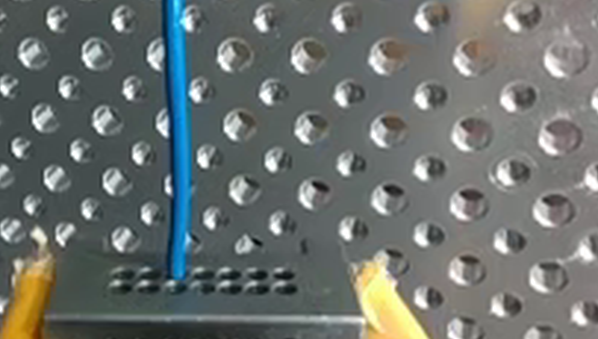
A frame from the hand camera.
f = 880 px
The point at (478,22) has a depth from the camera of 22 cm.
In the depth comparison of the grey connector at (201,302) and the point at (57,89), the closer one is the grey connector at (201,302).
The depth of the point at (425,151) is 23 cm.
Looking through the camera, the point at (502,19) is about 21 cm away.
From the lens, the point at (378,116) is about 23 cm away.
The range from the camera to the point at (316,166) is 24 cm.
